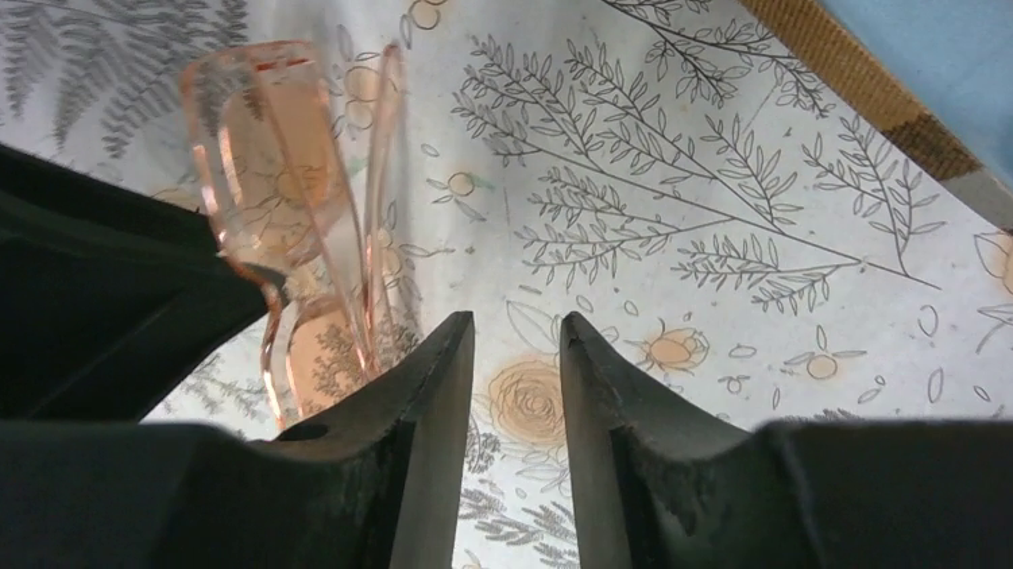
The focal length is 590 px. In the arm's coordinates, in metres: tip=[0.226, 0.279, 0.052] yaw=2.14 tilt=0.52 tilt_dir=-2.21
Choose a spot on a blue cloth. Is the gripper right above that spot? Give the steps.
Blue cloth: at (986, 57)
Going straight down, the gripper lands at: (545, 252)
Gap right in the image ≈ 0.102 m
Gap up in the image ≈ 0.063 m
Image right, in the arm's axes = (cos(yaw), sin(yaw)) = (cos(2.14), sin(2.14)) = (-0.539, 0.842)
Image up, in the arm's axes = (-sin(yaw), cos(yaw)) = (-0.842, -0.539)
Move = gap right * image right + gap up * image up = 0.102 * (-0.539, 0.842) + 0.063 * (-0.842, -0.539) = (-0.108, 0.052) m
Target = tip + move = (0.226, 0.279) + (-0.108, 0.052) = (0.118, 0.331) m
Distance to move = sqrt((-0.108)^2 + 0.052^2) = 0.120 m
Lined up (within 0.02 m)? 0.120 >= 0.02, so no
